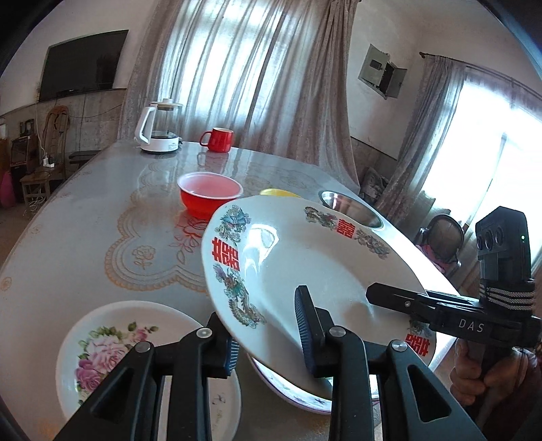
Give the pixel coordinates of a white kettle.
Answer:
(159,127)

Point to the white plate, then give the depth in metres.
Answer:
(305, 271), 0.171 metres

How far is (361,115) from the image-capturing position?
2144 mm

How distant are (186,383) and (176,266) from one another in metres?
0.215

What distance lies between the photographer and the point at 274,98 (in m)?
1.606

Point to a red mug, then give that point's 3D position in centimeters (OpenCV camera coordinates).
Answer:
(218, 139), at (-18.5, -35.5, 68.6)

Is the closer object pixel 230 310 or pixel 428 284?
pixel 230 310

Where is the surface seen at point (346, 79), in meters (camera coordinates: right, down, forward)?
(0.754, -1.545, 1.515)

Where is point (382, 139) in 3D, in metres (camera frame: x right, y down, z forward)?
(1.610, -1.391, 2.411)

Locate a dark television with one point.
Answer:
[82, 66]

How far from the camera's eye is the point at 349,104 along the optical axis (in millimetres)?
2019

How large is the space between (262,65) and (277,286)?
197.7cm

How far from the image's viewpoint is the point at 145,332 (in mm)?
152

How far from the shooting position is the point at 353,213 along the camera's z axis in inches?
19.94

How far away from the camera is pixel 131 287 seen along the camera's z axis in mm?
193

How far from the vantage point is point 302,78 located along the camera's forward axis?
1504 mm

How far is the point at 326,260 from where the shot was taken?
18.8cm

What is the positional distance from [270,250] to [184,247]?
0.159 m

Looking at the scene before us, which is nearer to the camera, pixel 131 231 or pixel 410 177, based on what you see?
pixel 131 231

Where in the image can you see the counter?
(84,216)

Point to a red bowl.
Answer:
[210,197]

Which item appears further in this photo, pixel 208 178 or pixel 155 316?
pixel 208 178

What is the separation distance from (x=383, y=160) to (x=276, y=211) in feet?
10.127
